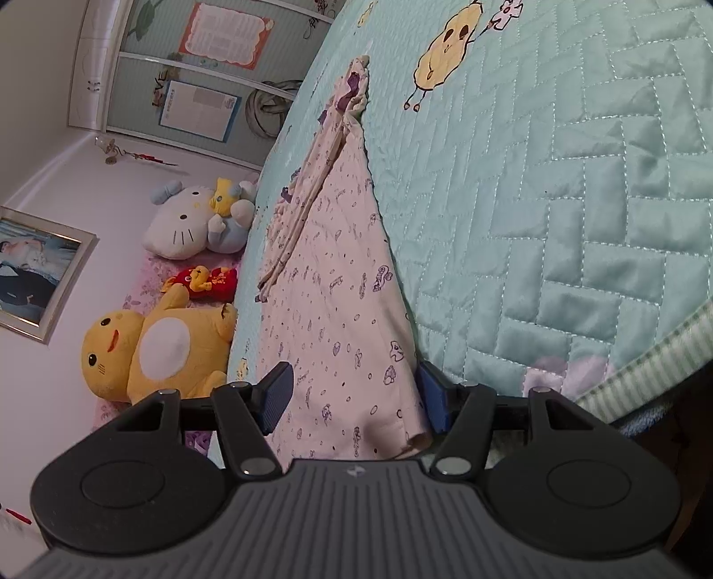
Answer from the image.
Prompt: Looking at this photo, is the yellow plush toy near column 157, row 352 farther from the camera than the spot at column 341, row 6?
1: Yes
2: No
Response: 2

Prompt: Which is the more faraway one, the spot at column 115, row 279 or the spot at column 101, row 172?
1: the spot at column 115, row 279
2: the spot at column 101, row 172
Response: 2

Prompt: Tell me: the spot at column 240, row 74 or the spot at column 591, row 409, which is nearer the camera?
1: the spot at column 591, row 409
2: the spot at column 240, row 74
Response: 1

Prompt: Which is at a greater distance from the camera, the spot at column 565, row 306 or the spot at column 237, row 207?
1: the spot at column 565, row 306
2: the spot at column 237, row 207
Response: 2

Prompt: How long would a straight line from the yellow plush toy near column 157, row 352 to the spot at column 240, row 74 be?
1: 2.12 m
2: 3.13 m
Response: 1

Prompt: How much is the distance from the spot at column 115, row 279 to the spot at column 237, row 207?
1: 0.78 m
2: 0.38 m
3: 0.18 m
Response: 1

